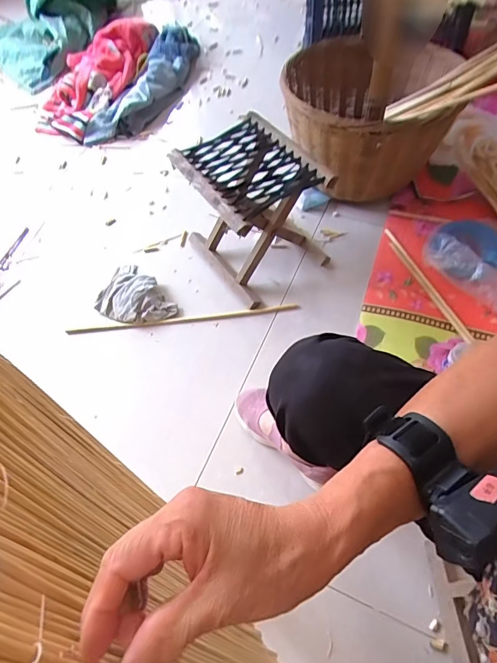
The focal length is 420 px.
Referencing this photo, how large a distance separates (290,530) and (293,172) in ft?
2.350

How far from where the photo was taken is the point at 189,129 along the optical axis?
4.351ft

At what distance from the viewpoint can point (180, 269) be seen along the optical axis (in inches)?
39.55

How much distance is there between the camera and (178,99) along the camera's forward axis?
130.2cm

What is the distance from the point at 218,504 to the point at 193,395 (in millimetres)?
651

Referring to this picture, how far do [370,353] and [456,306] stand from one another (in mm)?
659

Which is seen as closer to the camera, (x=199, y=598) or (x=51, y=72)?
(x=199, y=598)

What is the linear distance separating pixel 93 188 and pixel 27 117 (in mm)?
432

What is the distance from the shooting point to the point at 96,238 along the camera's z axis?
1.087 meters

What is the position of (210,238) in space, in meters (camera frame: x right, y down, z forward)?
(-0.089, -0.219, 0.982)

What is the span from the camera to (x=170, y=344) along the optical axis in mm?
911

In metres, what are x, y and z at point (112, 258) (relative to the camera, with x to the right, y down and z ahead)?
(-0.339, -0.182, 1.037)

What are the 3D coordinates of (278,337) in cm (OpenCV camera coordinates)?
(6.6, 1.3, 92.9)

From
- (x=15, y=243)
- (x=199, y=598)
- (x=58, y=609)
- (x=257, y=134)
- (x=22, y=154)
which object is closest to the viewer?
(x=199, y=598)

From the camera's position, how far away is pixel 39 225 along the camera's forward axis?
109.0 centimetres

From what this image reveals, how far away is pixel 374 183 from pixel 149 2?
1383 millimetres

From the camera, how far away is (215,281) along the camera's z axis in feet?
3.236

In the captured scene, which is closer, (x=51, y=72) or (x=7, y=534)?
(x=7, y=534)

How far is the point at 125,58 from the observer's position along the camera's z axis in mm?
1271

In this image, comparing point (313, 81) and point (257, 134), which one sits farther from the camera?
point (313, 81)

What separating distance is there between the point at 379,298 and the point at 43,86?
1.288 meters

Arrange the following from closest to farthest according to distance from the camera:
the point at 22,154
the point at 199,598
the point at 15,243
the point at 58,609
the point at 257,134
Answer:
the point at 199,598
the point at 58,609
the point at 257,134
the point at 15,243
the point at 22,154

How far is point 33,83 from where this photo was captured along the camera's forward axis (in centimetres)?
138.9
